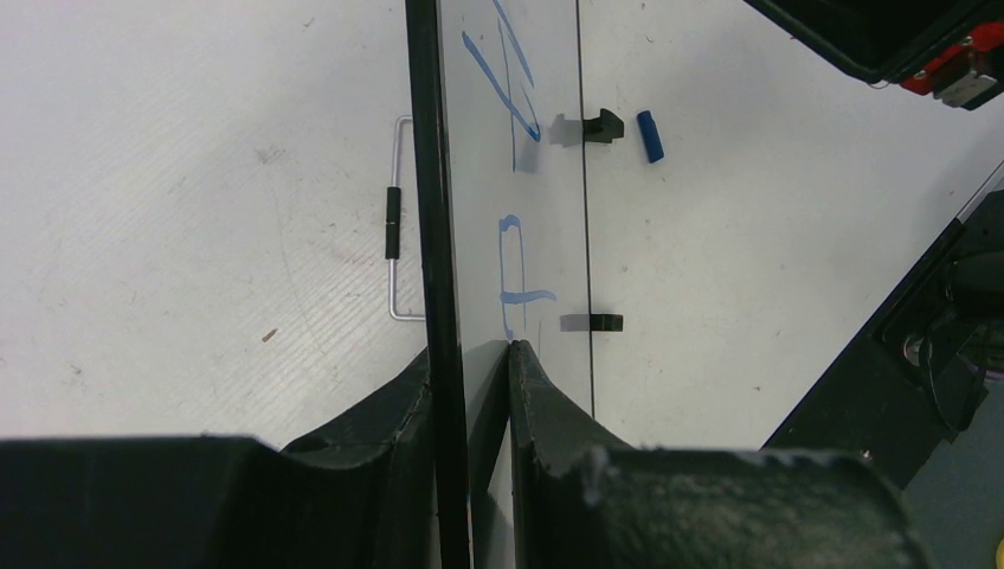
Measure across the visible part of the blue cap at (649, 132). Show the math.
Real size ≈ 4.2 cm
Edge pixels: (643, 110), (657, 161)
Size in the image = √((657 - 643)² + (161 - 110)²) = 53 px
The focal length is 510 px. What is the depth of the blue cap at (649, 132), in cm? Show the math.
Depth = focal length × real size / size in the image = 510 × 4.2 / 53 = 40.4 cm
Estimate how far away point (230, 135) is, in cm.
36.3
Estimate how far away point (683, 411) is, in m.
0.420
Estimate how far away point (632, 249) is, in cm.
41.5
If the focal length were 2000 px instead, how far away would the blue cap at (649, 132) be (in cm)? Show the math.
Depth = focal length × real size / size in the image = 2000 × 4.2 / 53 = 158.5 cm
